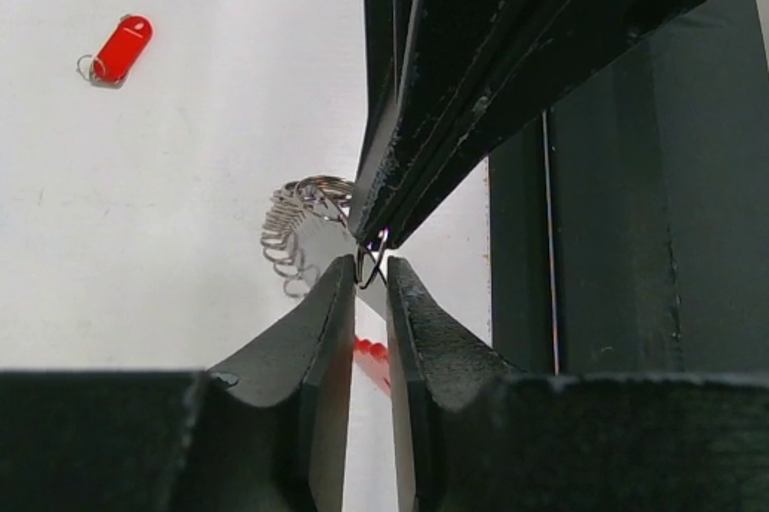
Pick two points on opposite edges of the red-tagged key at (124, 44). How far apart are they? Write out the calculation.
True size: about 5.2 cm
Opposite edges: (99, 84), (142, 16)
Size in pixels = sqrt((142 - 99)^2 + (84 - 16)^2) = 80 px
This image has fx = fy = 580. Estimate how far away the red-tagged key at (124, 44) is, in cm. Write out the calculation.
Depth = focal length * true size / size in pixels = 580 * 5.2 / 80 = 37.7 cm
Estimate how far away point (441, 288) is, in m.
0.32
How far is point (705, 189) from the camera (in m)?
0.33
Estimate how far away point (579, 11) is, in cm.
9.0
